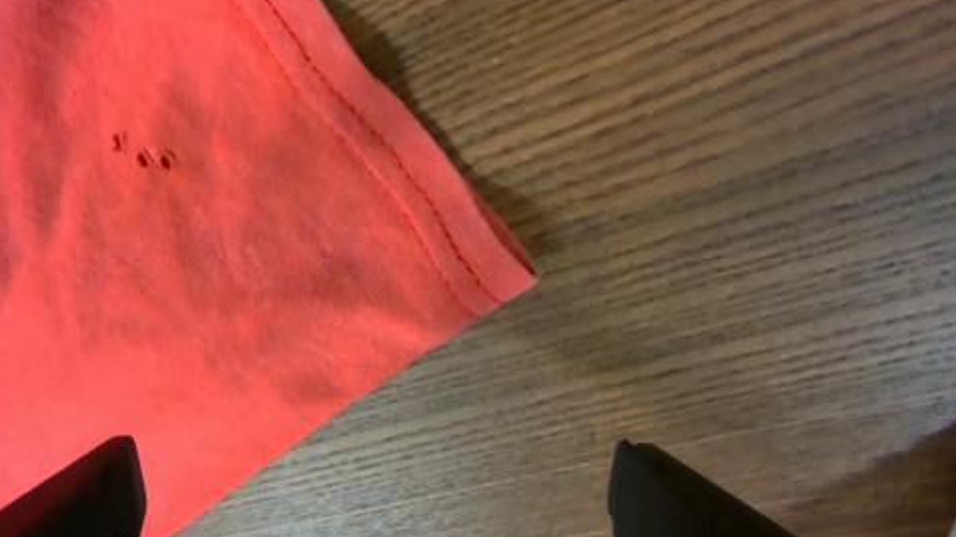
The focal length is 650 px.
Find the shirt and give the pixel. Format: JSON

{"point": [57, 175]}

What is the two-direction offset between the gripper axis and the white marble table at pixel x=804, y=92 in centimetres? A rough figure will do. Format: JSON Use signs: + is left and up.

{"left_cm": null, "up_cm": null}

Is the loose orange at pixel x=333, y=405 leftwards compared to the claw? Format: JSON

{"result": null}

